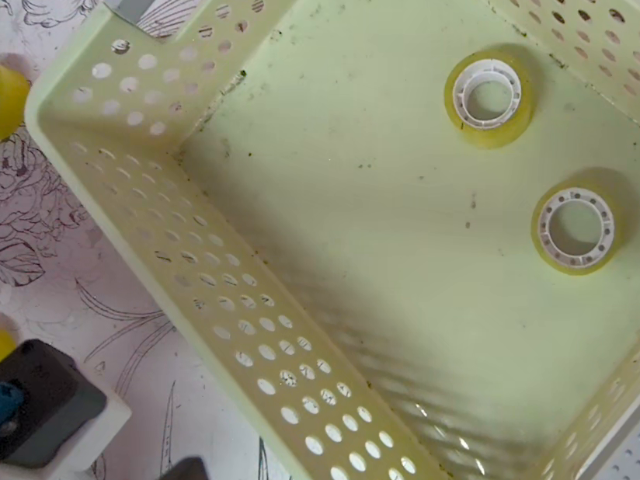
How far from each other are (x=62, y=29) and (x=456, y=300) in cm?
33.2

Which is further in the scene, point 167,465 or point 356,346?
point 167,465

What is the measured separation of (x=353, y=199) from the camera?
299 mm

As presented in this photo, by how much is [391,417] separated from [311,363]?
50 mm

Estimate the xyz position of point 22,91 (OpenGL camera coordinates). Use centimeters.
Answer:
(-19.1, 9.7, -41.8)

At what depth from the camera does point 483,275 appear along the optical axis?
26.1cm

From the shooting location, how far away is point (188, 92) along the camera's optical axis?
1.090ft

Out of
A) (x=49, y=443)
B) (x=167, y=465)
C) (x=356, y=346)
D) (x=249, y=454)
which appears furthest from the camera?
(x=167, y=465)

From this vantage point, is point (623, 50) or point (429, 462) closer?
point (623, 50)

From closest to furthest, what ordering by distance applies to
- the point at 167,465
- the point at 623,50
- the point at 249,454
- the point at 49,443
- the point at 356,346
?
the point at 623,50 < the point at 49,443 < the point at 356,346 < the point at 249,454 < the point at 167,465

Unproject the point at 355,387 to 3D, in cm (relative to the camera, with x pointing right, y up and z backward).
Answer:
(2.1, -7.0, -27.8)

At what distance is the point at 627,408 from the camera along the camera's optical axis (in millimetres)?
172

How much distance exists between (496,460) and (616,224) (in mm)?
123

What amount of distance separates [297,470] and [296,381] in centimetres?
4.7

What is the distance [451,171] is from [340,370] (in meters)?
0.11

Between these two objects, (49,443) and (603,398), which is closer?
(603,398)

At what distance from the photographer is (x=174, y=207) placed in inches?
12.27

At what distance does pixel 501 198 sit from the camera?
0.855ft

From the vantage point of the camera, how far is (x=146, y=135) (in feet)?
1.10

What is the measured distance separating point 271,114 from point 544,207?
174 mm

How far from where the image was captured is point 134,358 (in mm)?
355

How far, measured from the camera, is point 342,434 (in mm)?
237

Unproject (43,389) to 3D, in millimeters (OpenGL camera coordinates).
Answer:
(-97, -50, -236)
